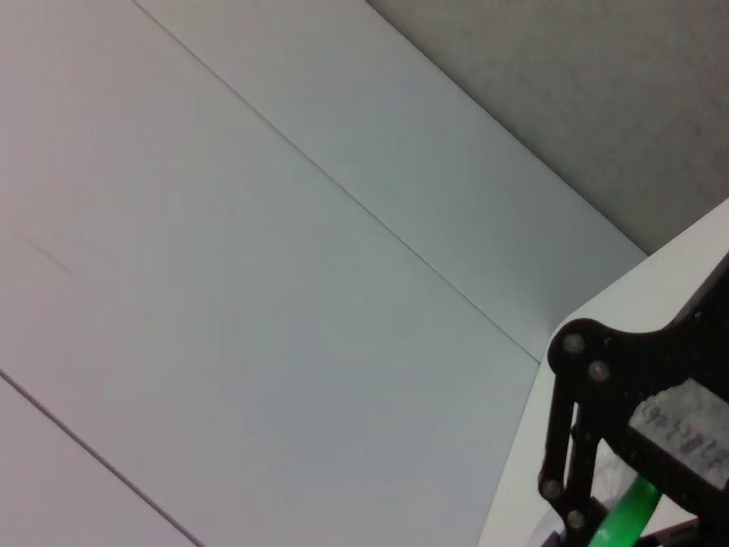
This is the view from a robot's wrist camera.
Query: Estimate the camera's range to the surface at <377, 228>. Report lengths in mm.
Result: 769 millimetres
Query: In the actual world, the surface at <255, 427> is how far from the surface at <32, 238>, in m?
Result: 0.232 metres
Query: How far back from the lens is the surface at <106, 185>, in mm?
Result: 613 millimetres
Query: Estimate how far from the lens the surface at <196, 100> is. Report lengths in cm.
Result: 72.2 centimetres
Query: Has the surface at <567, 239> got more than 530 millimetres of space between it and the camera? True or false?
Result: true
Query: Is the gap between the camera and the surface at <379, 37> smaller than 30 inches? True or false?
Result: false
